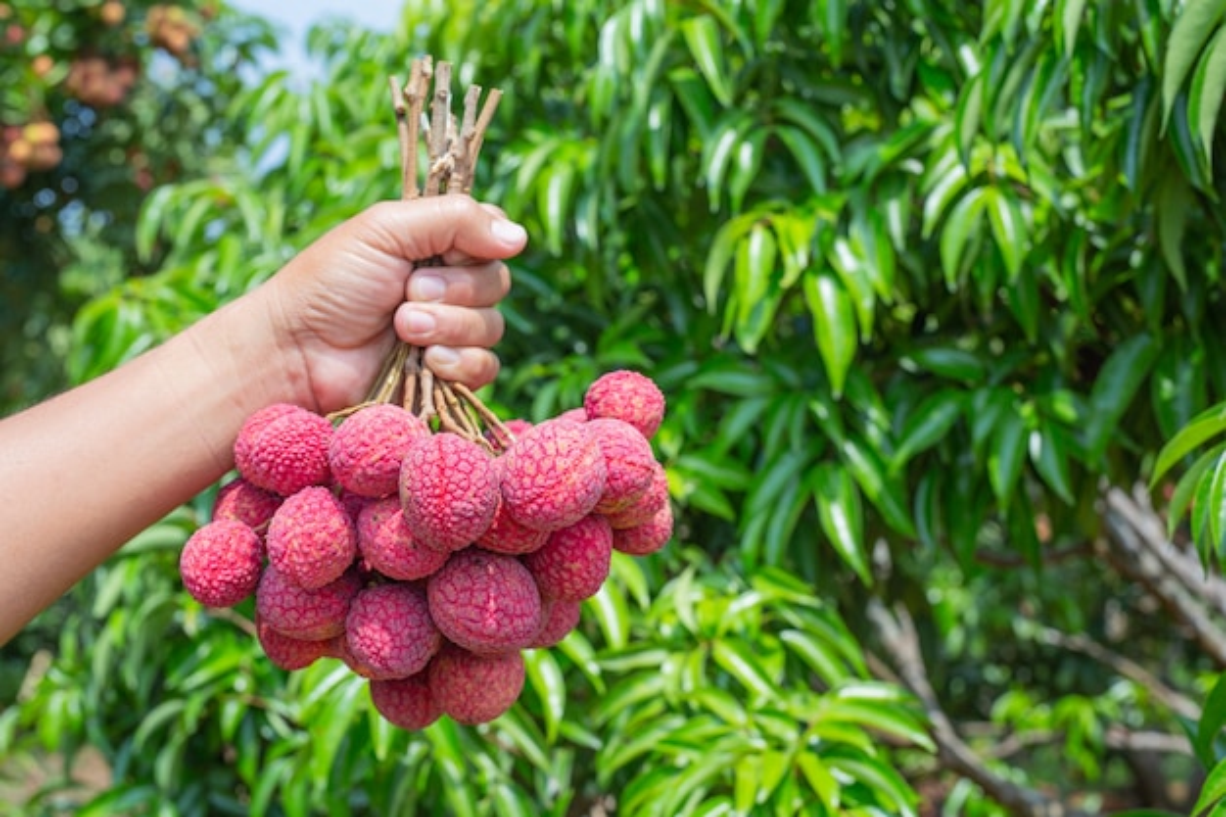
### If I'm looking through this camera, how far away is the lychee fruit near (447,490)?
605 mm

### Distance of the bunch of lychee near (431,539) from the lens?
615 mm

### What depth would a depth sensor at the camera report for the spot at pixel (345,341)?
791 mm

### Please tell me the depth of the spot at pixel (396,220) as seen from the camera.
719 mm

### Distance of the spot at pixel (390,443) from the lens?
632 mm

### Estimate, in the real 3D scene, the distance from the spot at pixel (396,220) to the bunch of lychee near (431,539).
159 mm

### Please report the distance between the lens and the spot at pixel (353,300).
762 mm

